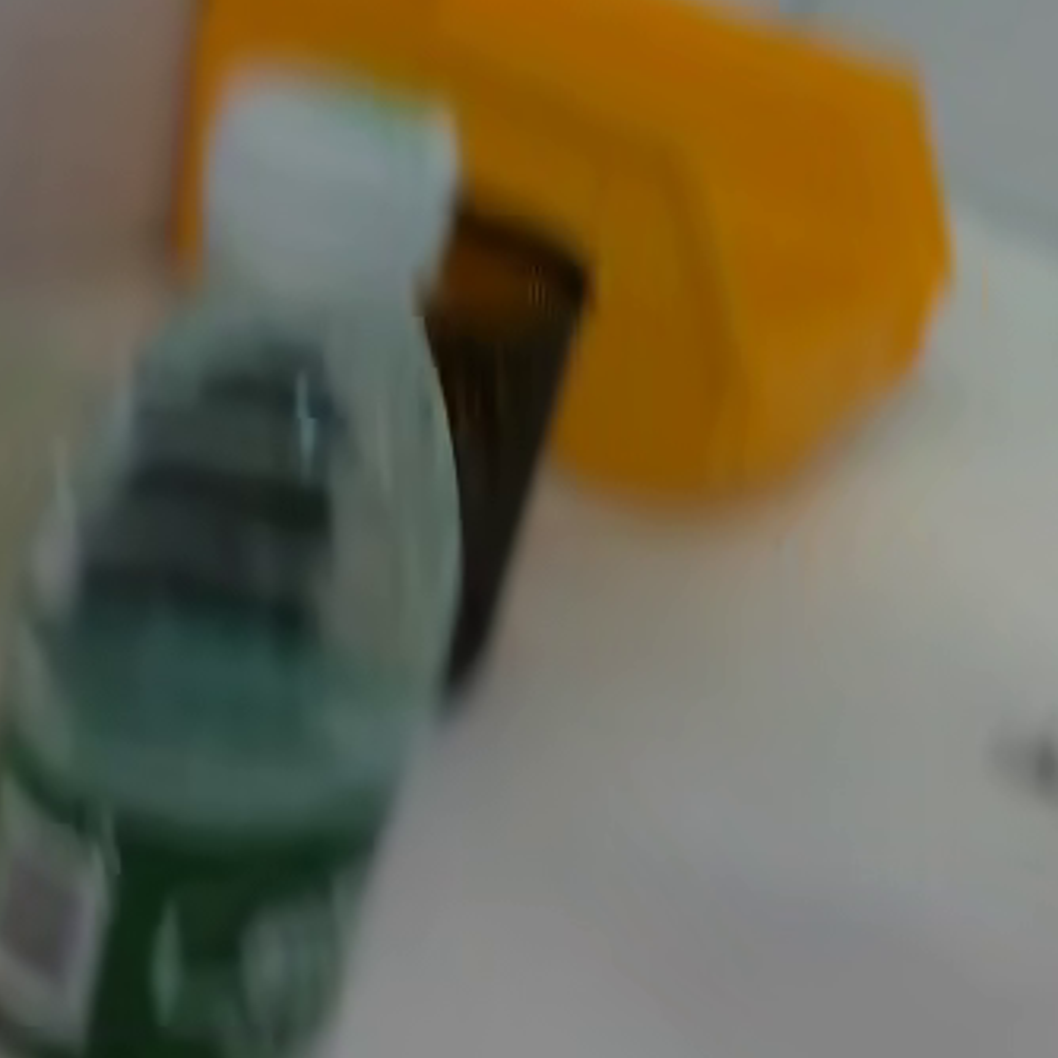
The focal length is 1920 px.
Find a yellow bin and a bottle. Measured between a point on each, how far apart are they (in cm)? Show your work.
Yellow bin: pixel (742, 185), depth ~ 63.0 cm
Bottle: pixel (242, 606), depth ~ 25.3 cm
Gap across the image ~ 13.8 cm
Depth gap = 63.0 - 25.3 = 37.7 cm
Total distance = sqrt(gap across the image**2 + depth gap**2) = sqrt(13.8**2 + 37.7**2) = 40.1 cm
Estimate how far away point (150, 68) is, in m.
0.58
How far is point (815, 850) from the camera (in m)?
0.42
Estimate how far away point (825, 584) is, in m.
0.54
